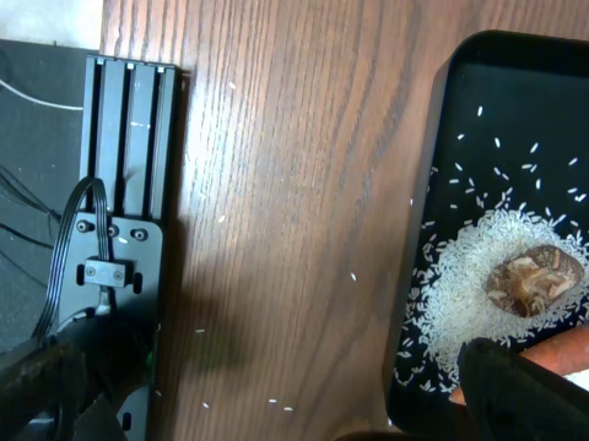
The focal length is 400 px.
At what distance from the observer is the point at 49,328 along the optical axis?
0.24 metres

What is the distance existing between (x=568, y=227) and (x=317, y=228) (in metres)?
0.18

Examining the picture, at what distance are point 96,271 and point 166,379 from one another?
11.3cm

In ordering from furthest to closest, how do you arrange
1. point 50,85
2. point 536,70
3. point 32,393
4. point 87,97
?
point 50,85, point 536,70, point 87,97, point 32,393

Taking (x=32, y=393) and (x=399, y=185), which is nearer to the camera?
(x=32, y=393)

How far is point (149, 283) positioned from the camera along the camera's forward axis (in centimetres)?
26.8

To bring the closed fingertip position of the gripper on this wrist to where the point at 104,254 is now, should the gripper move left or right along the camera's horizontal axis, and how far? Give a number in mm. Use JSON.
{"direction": "left", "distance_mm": 120}

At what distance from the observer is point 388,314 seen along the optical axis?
0.31 meters

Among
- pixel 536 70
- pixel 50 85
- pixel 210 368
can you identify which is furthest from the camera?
pixel 50 85

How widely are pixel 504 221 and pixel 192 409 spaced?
0.28m

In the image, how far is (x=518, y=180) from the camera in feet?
0.96

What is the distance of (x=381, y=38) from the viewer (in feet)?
0.90

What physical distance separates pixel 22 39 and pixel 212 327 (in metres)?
0.79

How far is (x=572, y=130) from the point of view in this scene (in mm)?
287

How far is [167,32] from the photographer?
0.879 ft

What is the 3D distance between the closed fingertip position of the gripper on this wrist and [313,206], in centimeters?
20.5

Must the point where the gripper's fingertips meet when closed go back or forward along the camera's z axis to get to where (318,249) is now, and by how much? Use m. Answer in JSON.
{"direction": "forward", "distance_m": 0.205}

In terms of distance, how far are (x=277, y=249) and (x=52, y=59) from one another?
2.367 feet

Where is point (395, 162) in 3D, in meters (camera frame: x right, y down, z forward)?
(0.072, -0.042, 0.291)

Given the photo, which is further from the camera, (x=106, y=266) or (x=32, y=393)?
(x=106, y=266)

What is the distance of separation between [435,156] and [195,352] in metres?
0.23

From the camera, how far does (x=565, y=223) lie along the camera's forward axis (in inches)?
11.77

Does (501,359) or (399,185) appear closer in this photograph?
(501,359)

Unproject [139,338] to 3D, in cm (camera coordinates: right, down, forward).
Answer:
(-10.9, 8.3, 27.4)

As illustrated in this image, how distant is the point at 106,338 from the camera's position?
254mm

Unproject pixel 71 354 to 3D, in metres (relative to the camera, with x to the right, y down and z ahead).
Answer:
(-0.050, 0.030, 0.087)

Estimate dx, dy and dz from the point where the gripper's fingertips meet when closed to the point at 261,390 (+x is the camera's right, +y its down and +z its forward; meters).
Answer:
(-0.021, 0.103, 0.224)
